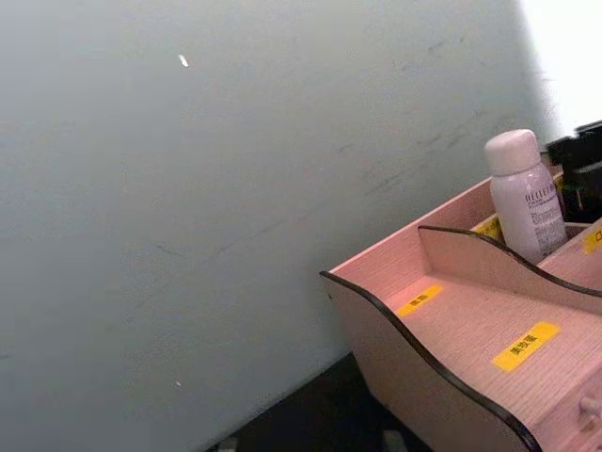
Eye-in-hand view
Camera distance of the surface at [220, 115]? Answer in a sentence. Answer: The distance between the lens and the surface at [220, 115] is 35.2 centimetres.
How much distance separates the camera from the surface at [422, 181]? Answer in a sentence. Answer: The distance from the camera to the surface at [422, 181] is 44.6 centimetres.
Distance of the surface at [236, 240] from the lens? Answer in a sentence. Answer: The z-distance from the camera to the surface at [236, 240] is 38.4 centimetres.
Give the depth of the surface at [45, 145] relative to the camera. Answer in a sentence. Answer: From where the picture was taken, the surface at [45, 145] is about 30.9 centimetres away.
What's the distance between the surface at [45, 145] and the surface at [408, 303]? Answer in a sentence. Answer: The distance separating the surface at [45, 145] and the surface at [408, 303] is roughly 34.7 centimetres.
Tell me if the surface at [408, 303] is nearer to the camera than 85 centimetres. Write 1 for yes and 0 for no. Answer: 1
